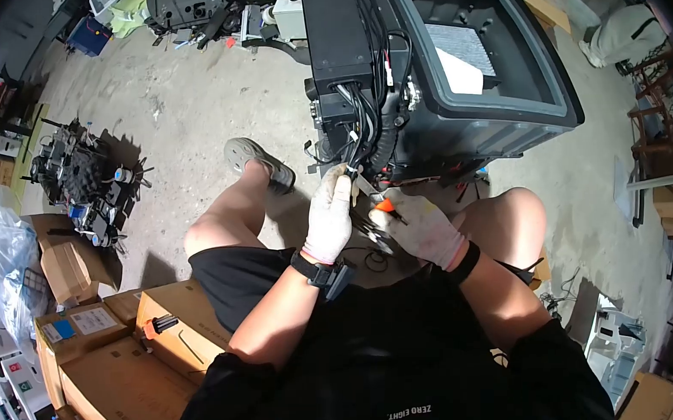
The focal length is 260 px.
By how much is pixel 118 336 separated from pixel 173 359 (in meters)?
0.21

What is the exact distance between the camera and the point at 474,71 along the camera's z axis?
0.44 meters

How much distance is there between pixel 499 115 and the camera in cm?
32.9

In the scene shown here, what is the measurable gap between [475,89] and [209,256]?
2.014ft

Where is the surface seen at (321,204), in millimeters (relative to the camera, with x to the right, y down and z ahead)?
(-21, -7, 377)

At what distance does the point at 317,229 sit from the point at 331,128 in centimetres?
17.0

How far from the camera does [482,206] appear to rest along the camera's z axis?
46.7 centimetres

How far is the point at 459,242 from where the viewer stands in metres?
0.35

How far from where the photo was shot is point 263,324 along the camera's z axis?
345 mm

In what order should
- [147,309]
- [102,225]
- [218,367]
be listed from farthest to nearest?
[102,225] → [147,309] → [218,367]

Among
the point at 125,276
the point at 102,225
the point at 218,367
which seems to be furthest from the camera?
the point at 125,276

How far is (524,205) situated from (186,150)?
1.14 m

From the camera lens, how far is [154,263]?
91.4cm

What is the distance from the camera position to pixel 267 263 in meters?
0.43

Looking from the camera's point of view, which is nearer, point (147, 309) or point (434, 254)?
point (434, 254)

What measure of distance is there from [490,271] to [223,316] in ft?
1.48

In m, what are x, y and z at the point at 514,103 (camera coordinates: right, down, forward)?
(0.281, -0.178, 0.322)

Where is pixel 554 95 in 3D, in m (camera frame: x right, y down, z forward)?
(0.399, -0.228, 0.323)

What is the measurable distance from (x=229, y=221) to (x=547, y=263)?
108.5cm

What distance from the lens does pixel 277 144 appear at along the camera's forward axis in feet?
3.09

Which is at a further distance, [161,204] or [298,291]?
[161,204]

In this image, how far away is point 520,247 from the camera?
0.37m

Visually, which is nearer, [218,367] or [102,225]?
[218,367]
